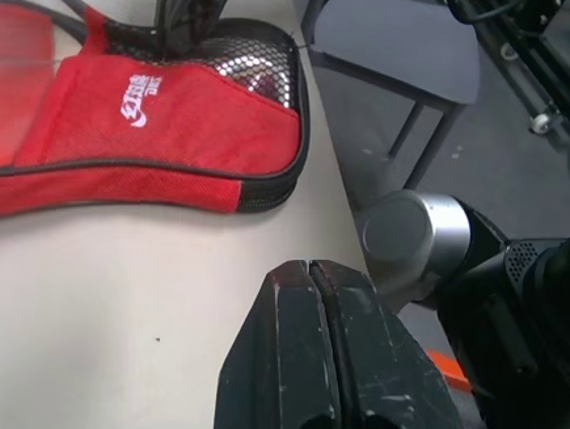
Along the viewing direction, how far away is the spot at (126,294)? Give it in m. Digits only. 0.207
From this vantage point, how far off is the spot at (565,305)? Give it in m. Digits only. 0.281
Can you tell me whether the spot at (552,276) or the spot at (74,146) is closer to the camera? spot at (74,146)
